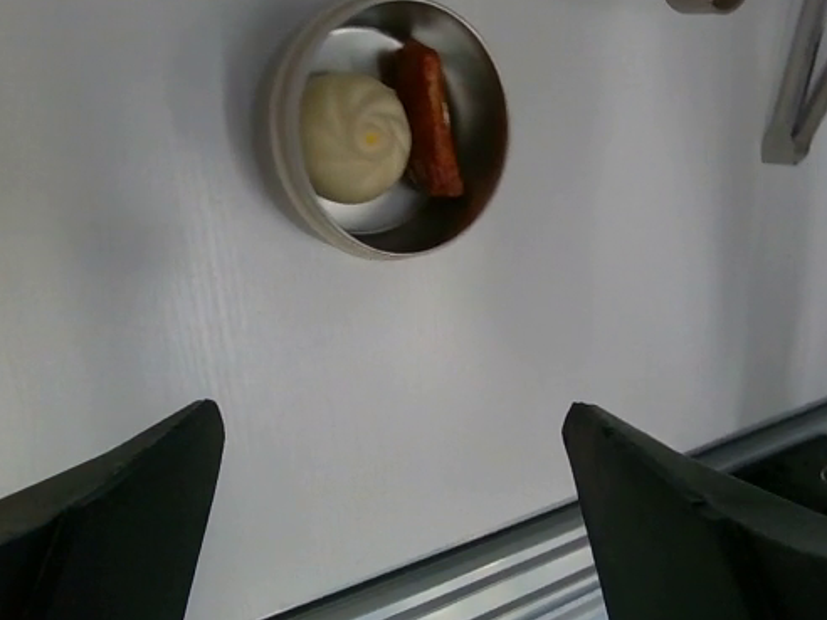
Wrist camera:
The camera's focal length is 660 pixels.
To line up with the reddish sausage, the gripper should sidestep right.
The reddish sausage at (432, 121) is offset from the beige ball at (355, 130), in the camera's directions, by 34 millimeters to the right, 10 millimeters up and 21 millimeters forward.
